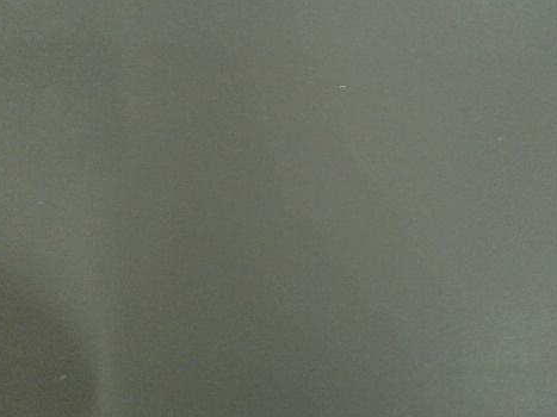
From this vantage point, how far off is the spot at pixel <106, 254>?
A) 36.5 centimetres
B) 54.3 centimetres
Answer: A)
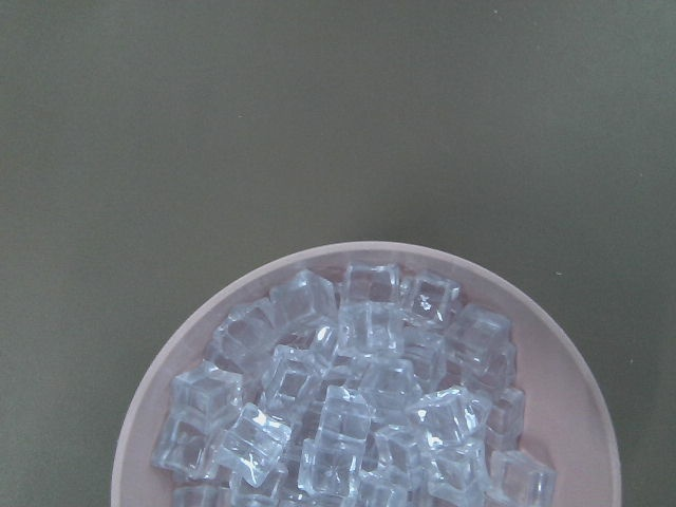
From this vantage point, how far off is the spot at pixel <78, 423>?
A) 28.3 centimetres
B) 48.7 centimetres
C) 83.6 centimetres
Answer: A)
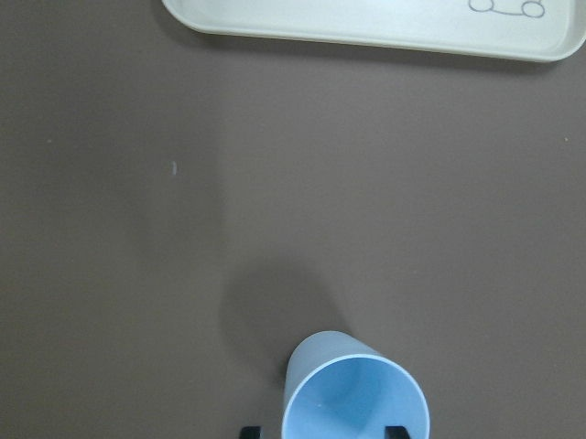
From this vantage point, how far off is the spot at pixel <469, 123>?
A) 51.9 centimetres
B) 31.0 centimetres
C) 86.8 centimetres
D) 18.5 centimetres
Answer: B)
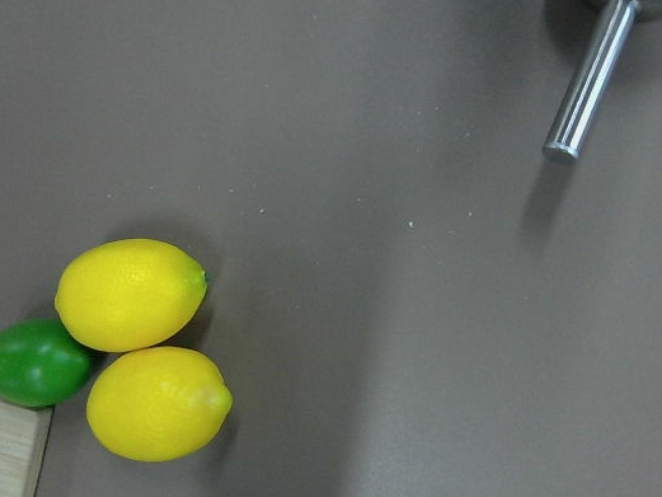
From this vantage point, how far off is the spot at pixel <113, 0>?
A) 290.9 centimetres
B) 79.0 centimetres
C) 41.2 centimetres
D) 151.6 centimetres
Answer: C)
